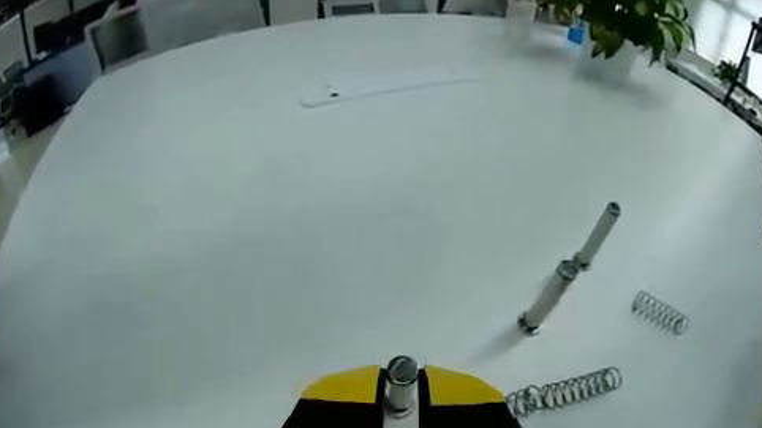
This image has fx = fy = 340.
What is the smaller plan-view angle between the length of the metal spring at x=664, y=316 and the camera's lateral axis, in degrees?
35°
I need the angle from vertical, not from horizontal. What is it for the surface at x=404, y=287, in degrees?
90°
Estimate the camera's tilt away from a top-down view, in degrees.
47°
